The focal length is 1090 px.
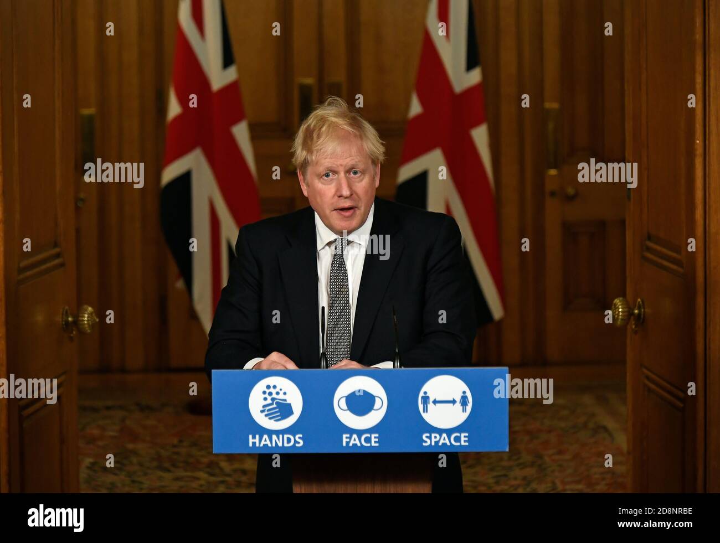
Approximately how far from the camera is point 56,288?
3.29 metres

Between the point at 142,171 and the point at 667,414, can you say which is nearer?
the point at 667,414

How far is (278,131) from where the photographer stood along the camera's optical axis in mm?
6004

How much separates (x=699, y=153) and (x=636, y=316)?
72cm

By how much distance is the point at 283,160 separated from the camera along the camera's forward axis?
600cm

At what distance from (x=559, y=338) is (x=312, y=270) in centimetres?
368

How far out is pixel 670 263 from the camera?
10.4 feet

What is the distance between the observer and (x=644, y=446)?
11.4ft

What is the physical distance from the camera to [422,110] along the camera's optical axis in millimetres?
5578

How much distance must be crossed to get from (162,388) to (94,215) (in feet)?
3.41

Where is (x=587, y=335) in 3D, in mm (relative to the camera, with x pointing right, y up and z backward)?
(1296, -362, -6188)

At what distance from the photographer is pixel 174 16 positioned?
589 cm

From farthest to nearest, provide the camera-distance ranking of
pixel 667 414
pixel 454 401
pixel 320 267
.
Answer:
pixel 667 414
pixel 320 267
pixel 454 401

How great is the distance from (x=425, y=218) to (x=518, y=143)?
11.0 feet

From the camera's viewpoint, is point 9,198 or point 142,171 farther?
point 142,171

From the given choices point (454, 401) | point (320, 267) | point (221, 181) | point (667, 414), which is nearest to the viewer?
point (454, 401)

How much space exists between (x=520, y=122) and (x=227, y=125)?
1634mm

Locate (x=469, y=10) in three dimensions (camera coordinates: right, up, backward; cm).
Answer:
(56, 134, -561)

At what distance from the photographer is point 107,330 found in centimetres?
612

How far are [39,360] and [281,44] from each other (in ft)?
10.7

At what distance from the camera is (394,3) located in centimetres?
592

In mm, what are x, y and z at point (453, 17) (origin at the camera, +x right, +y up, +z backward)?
(487, 1318, -5641)

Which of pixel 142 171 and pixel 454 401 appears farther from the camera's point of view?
pixel 142 171
